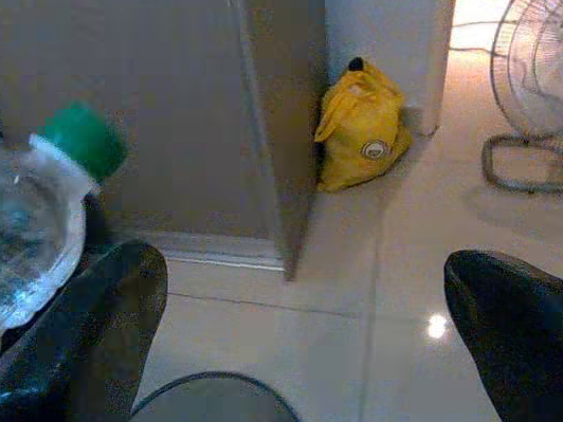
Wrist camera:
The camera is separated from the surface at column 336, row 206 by 100.0 cm.
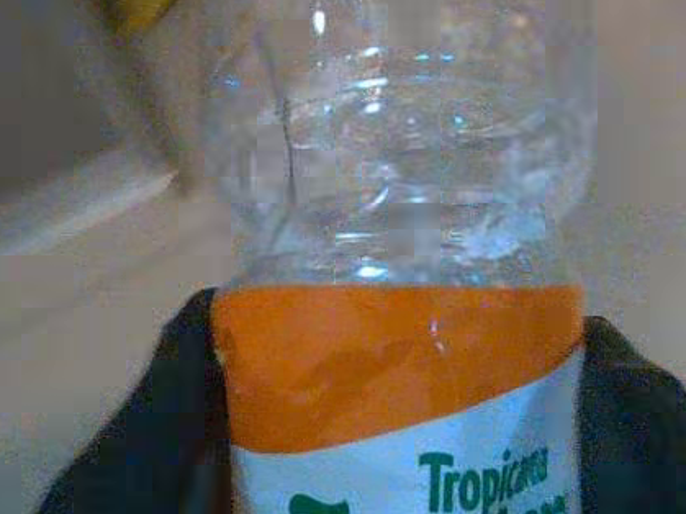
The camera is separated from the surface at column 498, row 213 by 8.1 cm.
